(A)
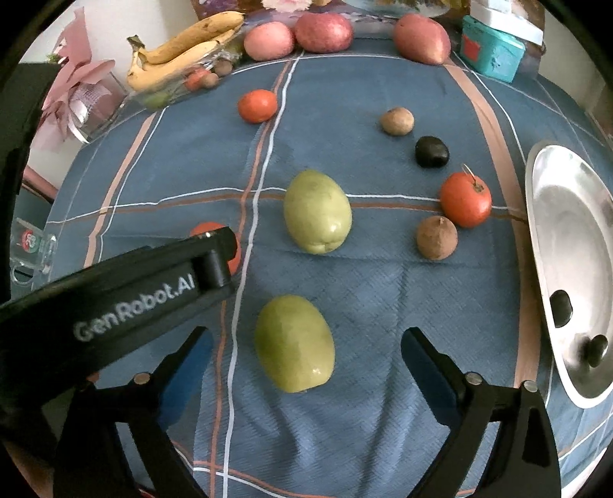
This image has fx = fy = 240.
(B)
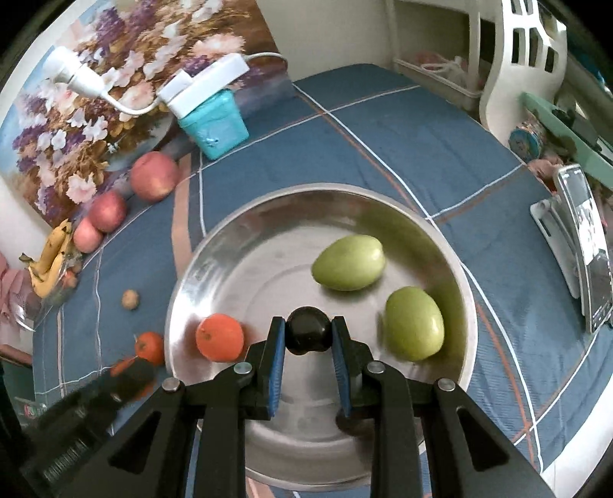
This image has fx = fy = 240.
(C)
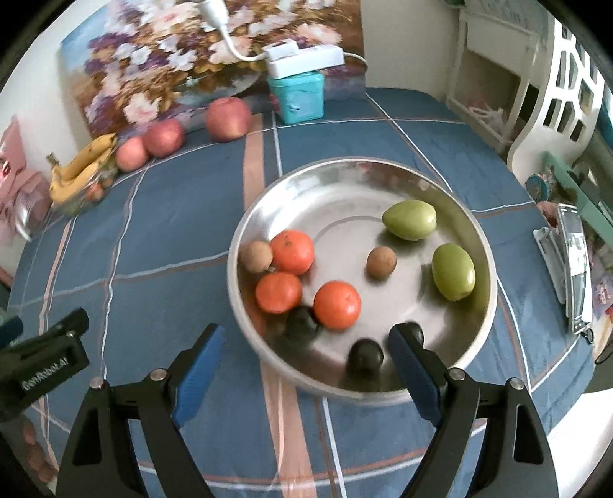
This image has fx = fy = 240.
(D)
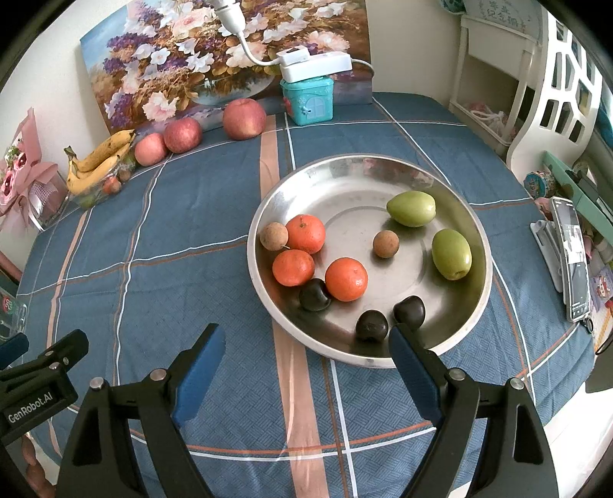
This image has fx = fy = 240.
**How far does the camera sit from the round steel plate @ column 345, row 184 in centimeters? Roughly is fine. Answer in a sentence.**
That's 26 cm.

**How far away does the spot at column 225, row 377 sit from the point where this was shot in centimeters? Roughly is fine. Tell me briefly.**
Around 17 cm.

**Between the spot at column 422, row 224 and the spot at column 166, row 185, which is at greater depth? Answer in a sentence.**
The spot at column 166, row 185 is the farther one.

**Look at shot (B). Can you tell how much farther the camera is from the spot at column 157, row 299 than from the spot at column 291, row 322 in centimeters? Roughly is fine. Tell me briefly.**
10 cm, approximately.

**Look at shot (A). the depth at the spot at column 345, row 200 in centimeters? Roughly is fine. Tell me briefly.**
Maybe 12 cm.

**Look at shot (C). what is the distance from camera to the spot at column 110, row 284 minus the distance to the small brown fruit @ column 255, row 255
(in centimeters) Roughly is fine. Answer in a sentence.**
My estimate is 4 cm.

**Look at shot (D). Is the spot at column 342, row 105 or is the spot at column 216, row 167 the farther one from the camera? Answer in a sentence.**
The spot at column 342, row 105, it's more distant.

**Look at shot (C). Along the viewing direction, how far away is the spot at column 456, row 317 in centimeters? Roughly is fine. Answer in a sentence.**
It's 17 cm away.

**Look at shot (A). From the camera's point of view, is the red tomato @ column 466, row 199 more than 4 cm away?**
Yes.

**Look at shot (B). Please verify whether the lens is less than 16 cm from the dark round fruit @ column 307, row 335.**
Yes.

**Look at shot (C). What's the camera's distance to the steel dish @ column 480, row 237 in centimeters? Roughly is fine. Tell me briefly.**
17 cm.

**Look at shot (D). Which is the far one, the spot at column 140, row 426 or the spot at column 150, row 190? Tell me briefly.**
Farther: the spot at column 150, row 190

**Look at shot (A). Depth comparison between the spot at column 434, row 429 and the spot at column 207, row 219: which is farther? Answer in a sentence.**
The spot at column 207, row 219 is deeper.

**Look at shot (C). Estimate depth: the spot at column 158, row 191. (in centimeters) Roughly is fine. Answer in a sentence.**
The spot at column 158, row 191 sits about 28 cm away.

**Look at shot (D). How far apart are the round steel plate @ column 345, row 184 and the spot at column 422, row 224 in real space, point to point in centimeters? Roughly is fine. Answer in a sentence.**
I get 10 cm.

